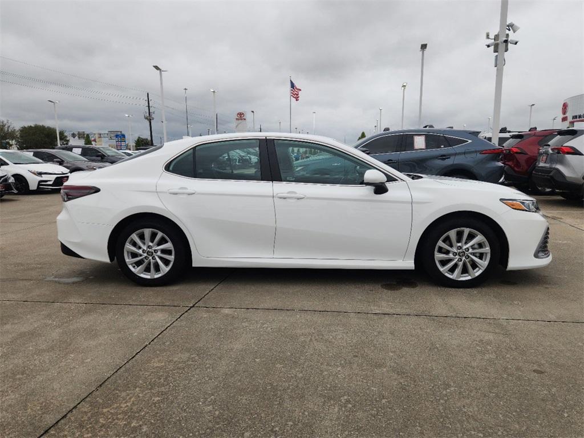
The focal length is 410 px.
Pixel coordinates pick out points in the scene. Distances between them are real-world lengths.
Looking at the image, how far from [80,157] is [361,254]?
16.0m

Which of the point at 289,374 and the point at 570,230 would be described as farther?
the point at 570,230

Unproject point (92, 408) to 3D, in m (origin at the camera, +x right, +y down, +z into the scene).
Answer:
(-1.09, 1.03, 2.23)

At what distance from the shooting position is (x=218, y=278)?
4.42 m

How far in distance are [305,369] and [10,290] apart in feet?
10.7

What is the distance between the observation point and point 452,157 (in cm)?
774

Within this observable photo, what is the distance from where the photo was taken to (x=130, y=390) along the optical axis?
93.5 inches

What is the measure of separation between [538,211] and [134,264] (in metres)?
4.05

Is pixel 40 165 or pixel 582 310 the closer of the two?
pixel 582 310

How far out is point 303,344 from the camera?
2893mm

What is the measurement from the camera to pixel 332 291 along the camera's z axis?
3.96 metres

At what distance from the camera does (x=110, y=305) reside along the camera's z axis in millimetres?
3676

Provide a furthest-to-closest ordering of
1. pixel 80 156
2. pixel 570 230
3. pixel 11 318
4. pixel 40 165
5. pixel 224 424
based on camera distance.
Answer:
pixel 80 156 > pixel 40 165 > pixel 570 230 > pixel 11 318 > pixel 224 424

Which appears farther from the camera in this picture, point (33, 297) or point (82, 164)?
point (82, 164)

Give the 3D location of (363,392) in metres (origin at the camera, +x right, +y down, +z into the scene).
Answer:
(0.41, 0.99, 2.34)

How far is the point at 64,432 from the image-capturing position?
2045mm

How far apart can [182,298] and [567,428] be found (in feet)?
9.81

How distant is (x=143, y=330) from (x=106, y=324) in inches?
14.2

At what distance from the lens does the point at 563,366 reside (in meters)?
2.58

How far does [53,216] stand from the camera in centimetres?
871

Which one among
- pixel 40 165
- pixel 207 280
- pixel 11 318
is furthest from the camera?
pixel 40 165

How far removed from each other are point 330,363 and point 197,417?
90cm

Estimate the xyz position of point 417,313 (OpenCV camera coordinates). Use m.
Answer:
(1.05, 0.79, 3.42)
